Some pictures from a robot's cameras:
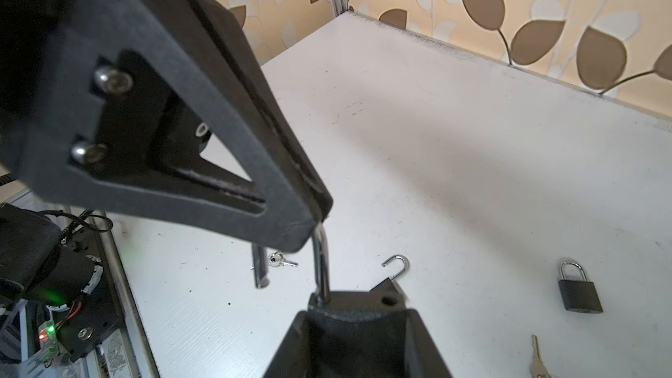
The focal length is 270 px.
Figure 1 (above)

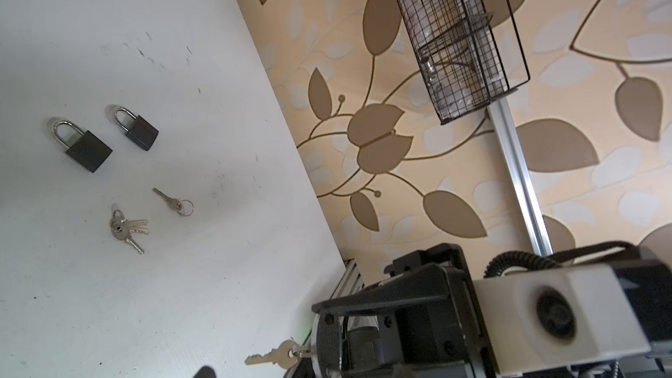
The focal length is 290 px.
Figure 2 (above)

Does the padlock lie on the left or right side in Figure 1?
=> right
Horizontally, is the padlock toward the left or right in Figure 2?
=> left
